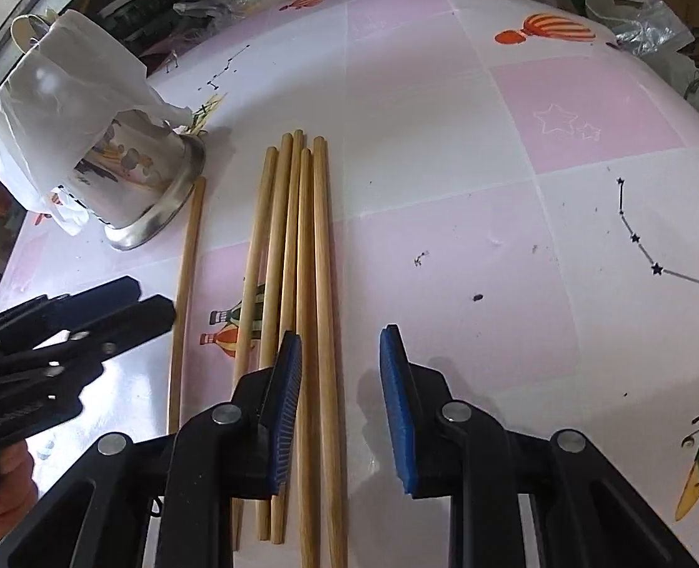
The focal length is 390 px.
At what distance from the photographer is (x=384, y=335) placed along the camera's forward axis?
121mm

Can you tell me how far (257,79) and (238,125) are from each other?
0.068 meters

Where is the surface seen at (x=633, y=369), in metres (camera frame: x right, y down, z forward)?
(0.110, 0.036, 0.117)

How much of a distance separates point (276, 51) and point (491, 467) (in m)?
0.389

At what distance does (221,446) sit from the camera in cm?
7.2

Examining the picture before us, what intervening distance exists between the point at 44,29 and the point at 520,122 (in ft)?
1.015

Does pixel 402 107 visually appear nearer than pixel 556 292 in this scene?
No

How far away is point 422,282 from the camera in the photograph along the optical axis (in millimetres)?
170

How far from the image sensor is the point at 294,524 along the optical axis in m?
0.138

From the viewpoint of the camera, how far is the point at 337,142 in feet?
0.755

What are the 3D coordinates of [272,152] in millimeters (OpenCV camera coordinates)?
(-52, -88, 245)

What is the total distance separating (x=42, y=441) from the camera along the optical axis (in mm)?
214

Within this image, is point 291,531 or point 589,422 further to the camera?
point 291,531

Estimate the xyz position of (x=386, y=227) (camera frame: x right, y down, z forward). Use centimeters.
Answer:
(1.8, -2.8, 19.0)

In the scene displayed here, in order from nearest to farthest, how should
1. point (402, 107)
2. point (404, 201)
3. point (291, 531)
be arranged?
point (291, 531) → point (404, 201) → point (402, 107)

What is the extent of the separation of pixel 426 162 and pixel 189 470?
184 mm

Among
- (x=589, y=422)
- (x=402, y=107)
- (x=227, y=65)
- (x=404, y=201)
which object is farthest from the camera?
(x=227, y=65)

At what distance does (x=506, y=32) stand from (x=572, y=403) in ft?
0.834

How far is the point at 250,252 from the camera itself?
21.1 cm

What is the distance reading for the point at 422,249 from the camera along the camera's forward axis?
0.581ft

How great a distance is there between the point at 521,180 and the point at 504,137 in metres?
0.032

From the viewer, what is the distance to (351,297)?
180mm
